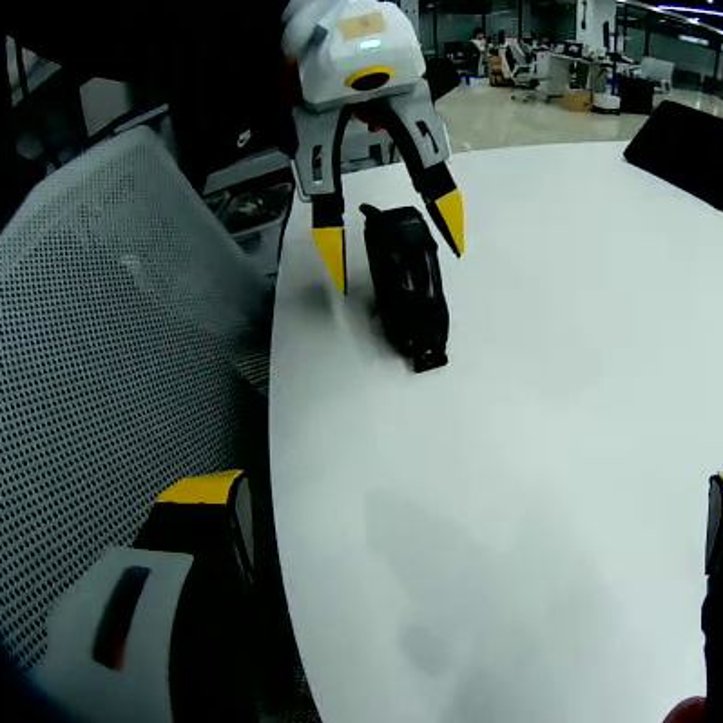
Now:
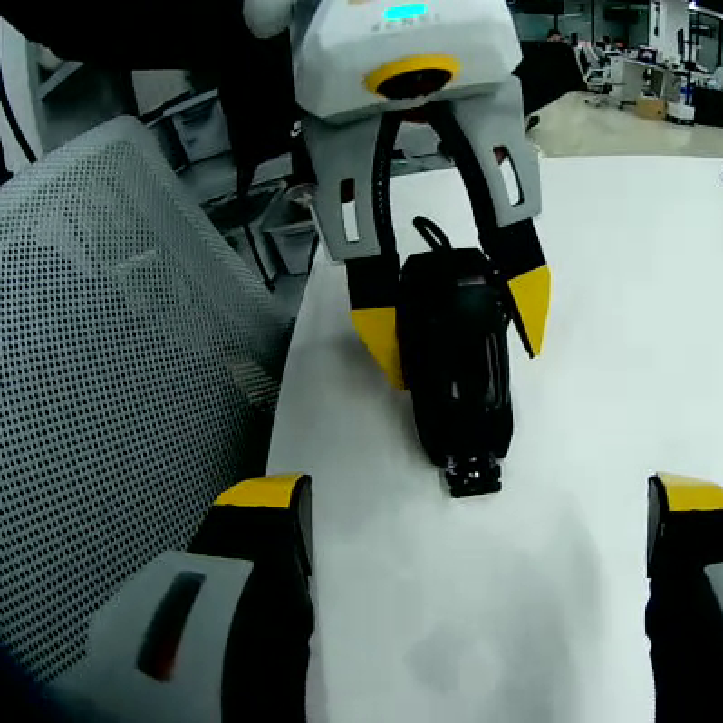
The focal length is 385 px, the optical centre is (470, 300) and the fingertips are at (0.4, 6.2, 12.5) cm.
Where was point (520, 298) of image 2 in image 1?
[443, 210]
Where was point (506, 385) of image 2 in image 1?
[441, 290]
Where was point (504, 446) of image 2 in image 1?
[444, 333]
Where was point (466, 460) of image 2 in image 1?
[419, 344]
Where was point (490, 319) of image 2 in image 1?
[425, 242]
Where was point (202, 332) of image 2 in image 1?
[200, 307]
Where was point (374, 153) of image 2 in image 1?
[335, 130]
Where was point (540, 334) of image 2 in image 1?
[461, 237]
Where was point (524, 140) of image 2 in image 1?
[433, 115]
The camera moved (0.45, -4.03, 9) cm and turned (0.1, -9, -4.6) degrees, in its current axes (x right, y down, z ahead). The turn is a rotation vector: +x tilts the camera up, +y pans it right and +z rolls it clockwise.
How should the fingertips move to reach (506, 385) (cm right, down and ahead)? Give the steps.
Match in image 1: (441, 290)
Lens distortion: small
Corrected for the turn = (441, 290) rotated by (-0.1, 9, 4.6) degrees = (502, 291)
Parallax in y = 291 - 385 = -94 px
Pixels from centre = 291 - 300 = -9 px
Depth = (focal length * move down - pixels from centre * move ahead) / parallax = (385 * (-4.03) - (-9) * 9) / (-94) = (-1551.55 - (-81)) / (-94) = -1470.55 / (-94) = 15.6 cm
Right of the camera = (x - centre x) * depth / focal length = (506 - 470) * 15.6 / 385 = 1.5 cm
Down from the camera = (y - centre y) * depth / focal length = (385 - 300) * 15.6 / 385 = 3.4 cm
From the fingertips = (right, down, depth) - fingertips = (1.5, 3.4, 15.6) - (0.4, 6.2, 12.5) = (1.1, -2.8, 3.1) cm
Between the fingers? no
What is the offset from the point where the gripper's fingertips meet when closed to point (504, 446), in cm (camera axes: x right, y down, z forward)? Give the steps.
Match in image 1: (444, 333)
Lens distortion: small
Corrected for the turn = (444, 333) rotated by (-0.1, 9, 4.6) degrees = (502, 334)
Parallax in y = 334 - 446 = -112 px
Pixels from centre = 334 - 300 = 34 px
Depth = (focal length * move down - pixels from centre * move ahead) / parallax = (385 * (-4.03) - 34 * 9) / (-112) = (-1551.55 - 306) / (-112) = -1857.55 / (-112) = 16.6 cm
Right of the camera ~ 1.6 cm
Down from the camera ~ 6.7 cm
From the fingertips = (right, down, depth) - fingertips = (1.6, 6.7, 16.6) - (0.4, 6.2, 12.5) = (1.2, 0.5, 4.1) cm
Between the fingers? no
